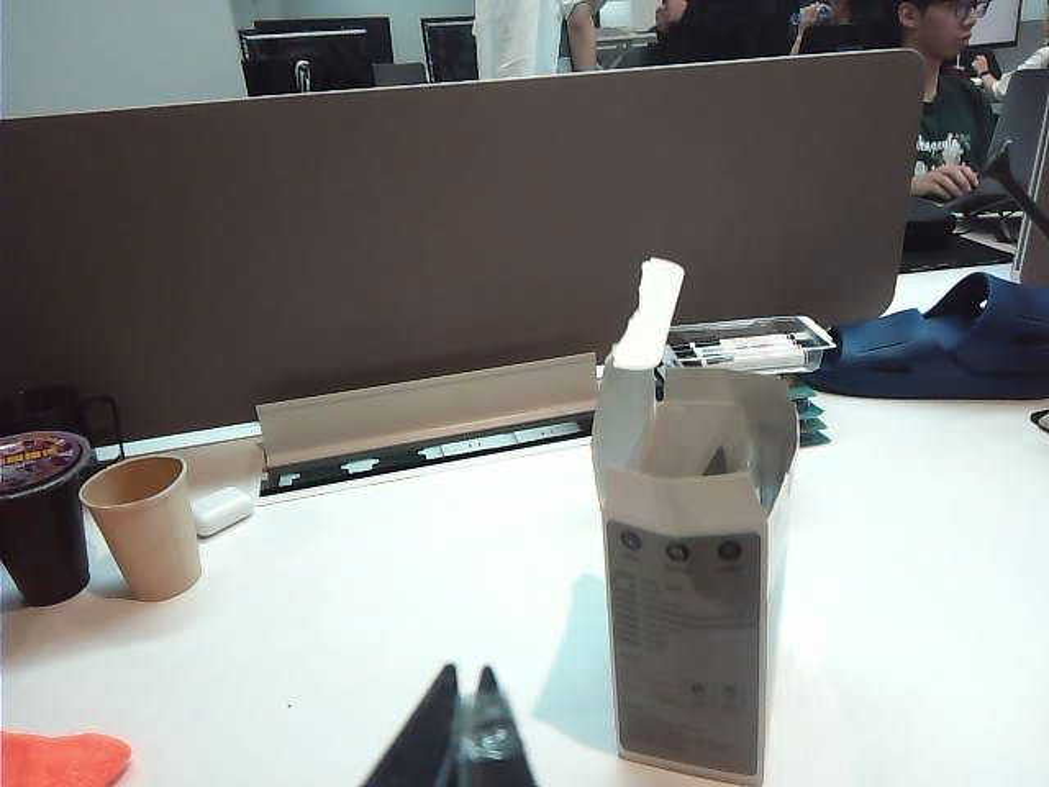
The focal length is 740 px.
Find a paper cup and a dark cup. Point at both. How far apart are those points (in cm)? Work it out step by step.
Paper cup: pixel (136, 533), depth ~ 54.6 cm
Dark cup: pixel (41, 463), depth ~ 55.3 cm
Offset in the image plane ~ 9.0 cm
Depth offset = 55.3 - 54.6 = 0.7 cm
Total distance = sqrt(offset in the image plane**2 + depth offset**2) = sqrt(9.0**2 + 0.7**2) = 9.0 cm
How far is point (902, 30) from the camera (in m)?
1.899
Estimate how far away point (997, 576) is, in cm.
54.2
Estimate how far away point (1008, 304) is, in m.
0.767
